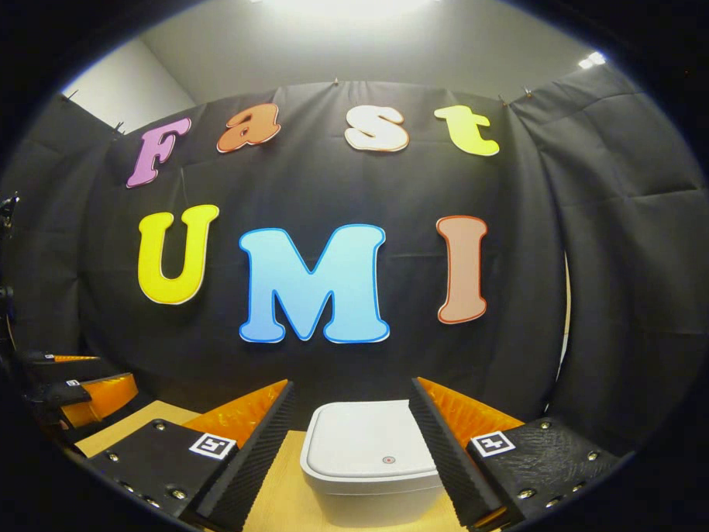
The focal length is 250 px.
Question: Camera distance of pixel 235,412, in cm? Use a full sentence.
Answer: The distance from the camera to pixel 235,412 is 8.8 cm.

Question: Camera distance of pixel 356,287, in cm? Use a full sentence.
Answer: The distance from the camera to pixel 356,287 is 55.5 cm.

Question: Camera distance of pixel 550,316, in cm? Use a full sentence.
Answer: The distance from the camera to pixel 550,316 is 54.5 cm.

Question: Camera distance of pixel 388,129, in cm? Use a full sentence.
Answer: The distance from the camera to pixel 388,129 is 64.5 cm.

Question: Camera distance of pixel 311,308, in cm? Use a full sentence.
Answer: The distance from the camera to pixel 311,308 is 54.5 cm.

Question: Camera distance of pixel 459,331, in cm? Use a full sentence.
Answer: The distance from the camera to pixel 459,331 is 58.8 cm.

